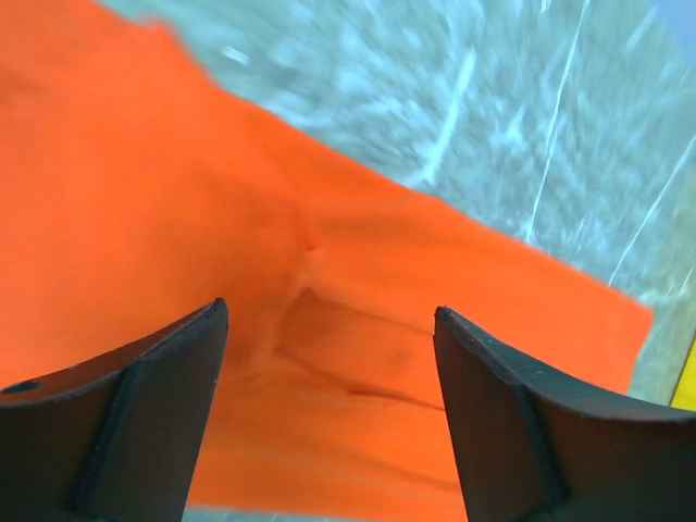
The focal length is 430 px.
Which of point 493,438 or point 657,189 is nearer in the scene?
point 493,438

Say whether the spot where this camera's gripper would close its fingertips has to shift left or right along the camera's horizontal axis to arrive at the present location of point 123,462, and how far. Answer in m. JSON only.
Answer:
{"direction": "left", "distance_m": 0.038}

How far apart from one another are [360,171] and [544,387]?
0.202 meters

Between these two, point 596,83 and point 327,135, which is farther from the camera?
point 596,83

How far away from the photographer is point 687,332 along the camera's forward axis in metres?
0.493

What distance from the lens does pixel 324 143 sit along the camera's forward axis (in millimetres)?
258

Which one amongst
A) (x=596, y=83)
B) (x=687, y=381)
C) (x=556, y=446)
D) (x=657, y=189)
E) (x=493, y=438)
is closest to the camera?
(x=556, y=446)

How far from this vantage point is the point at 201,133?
0.215 m

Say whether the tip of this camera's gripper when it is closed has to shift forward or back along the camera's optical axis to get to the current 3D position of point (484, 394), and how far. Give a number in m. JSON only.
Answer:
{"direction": "back", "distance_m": 0.053}

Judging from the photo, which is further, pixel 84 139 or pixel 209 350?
pixel 84 139

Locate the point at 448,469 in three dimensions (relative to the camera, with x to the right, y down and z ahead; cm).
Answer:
(8.1, 16.3, 33.5)

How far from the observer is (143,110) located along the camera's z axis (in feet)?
0.665

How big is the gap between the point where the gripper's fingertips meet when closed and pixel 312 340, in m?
0.122

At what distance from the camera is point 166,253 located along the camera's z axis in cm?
21.6

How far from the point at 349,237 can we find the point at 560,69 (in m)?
0.238

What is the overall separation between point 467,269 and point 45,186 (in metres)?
0.261

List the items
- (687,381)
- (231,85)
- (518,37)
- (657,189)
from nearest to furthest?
(231,85), (518,37), (657,189), (687,381)

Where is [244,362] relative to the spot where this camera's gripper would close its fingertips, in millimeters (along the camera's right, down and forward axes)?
(-53, 39, 95)

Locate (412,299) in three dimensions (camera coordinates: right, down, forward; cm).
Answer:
(4.6, 2.5, 29.5)

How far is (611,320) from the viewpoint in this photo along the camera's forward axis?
0.408m

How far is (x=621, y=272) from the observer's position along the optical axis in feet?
1.371

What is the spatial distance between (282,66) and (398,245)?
130mm

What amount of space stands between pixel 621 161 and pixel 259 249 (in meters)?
0.358

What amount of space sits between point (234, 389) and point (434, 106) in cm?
22.5

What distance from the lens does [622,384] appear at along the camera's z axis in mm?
426

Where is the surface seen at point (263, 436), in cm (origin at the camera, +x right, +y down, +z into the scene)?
(-5.0, 10.5, 25.7)

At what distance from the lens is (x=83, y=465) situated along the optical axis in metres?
0.070
